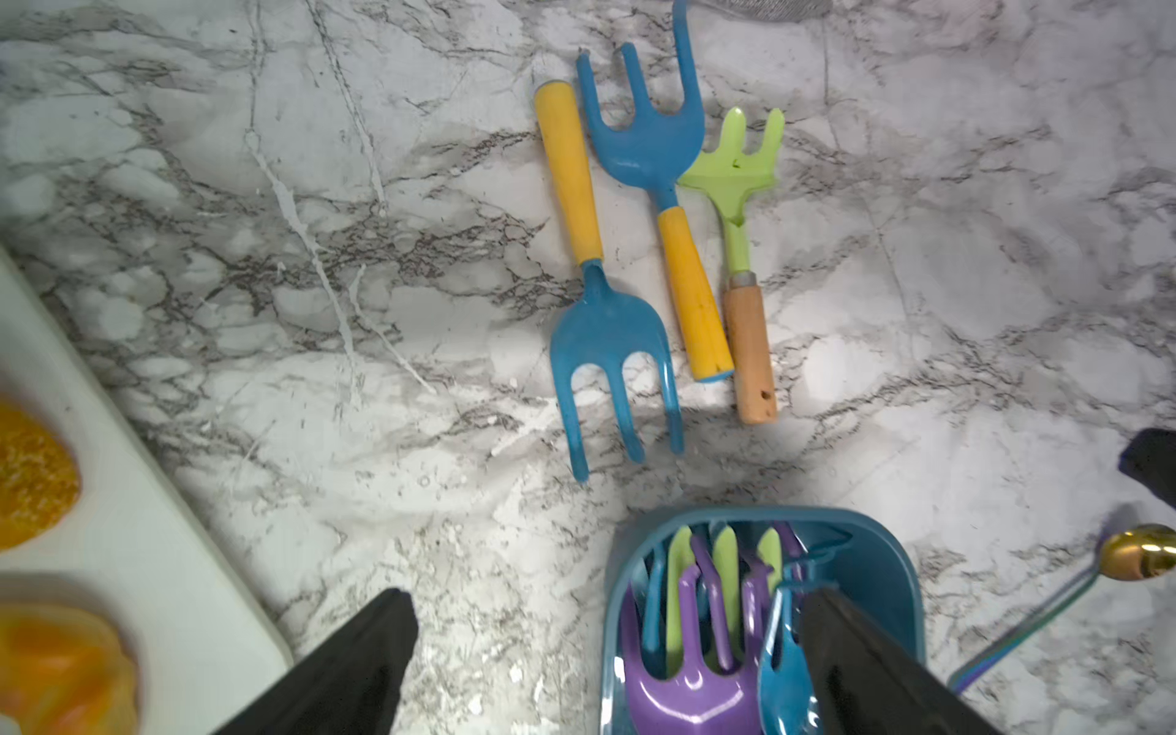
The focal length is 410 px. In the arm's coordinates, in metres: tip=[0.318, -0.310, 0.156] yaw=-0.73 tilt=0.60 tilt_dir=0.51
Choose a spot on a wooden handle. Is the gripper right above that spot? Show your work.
Wooden handle: pixel (741, 299)
Going straight down, the gripper lands at: (546, 491)
Gap right in the picture ≈ 0.115 m
Gap up in the picture ≈ 0.106 m
Picture right, in the arm's axes = (cos(yaw), sin(yaw)) = (cos(-0.73), sin(-0.73)) = (0.745, -0.667)
Picture up, in the arm's axes = (-sin(yaw), cos(yaw)) = (0.667, 0.745)
Move = gap right × picture right + gap up × picture up = 0.115 × (0.745, -0.667) + 0.106 × (0.667, 0.745) = (0.156, 0.002) m
Target = tip + move = (0.318, -0.310) + (0.156, 0.002) = (0.474, -0.308) m
Length of the move = √(0.156² + 0.002²) = 0.156 m
Lined up (within 0.02 m)? 0.156 ≥ 0.02, so no
